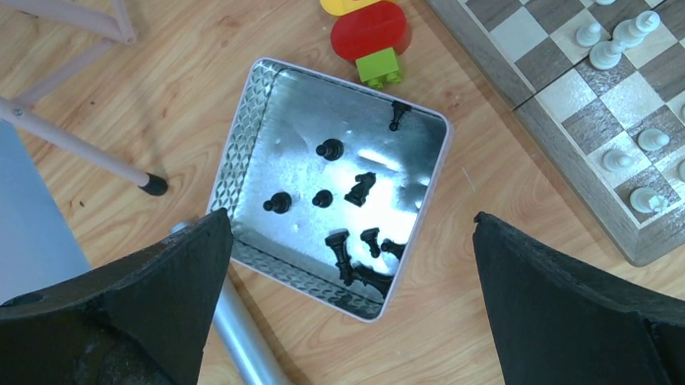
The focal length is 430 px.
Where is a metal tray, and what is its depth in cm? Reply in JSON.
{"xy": [303, 107], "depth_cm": 38.8}
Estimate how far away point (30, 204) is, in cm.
47.2
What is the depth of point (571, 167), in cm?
30.9
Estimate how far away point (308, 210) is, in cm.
39.0
